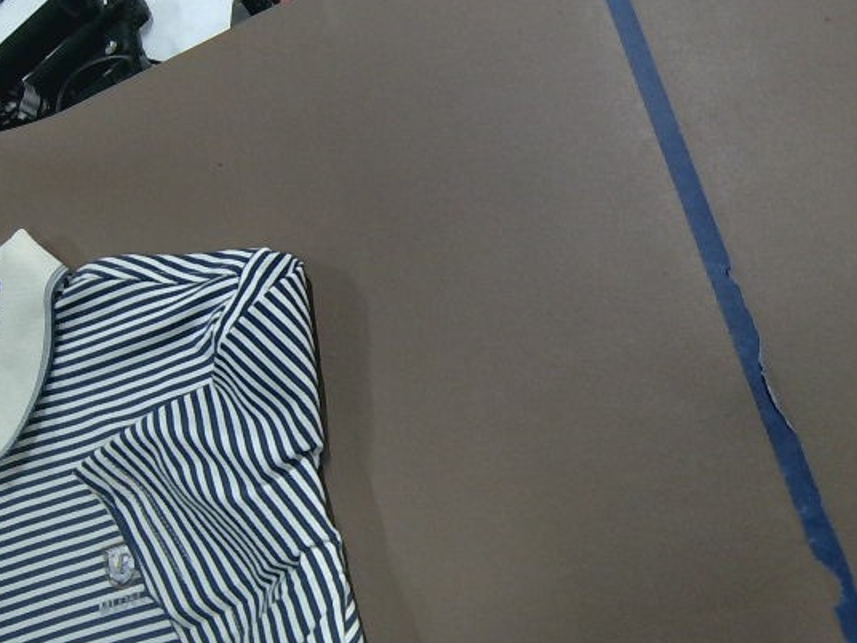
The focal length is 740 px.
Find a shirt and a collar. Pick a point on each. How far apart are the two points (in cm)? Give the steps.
Shirt: at (163, 589), depth ≈ 33.5 cm
Collar: at (26, 269), depth ≈ 38.9 cm
Gap in the image plane ≈ 18.0 cm
Depth gap = 38.9 − 33.5 = 5.4 cm
Total distance = √(gap in the image plane² + depth gap²) = √(18.0² + 5.4²) = 18.8 cm
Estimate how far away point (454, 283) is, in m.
0.335
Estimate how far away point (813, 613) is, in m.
0.266
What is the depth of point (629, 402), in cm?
30.1
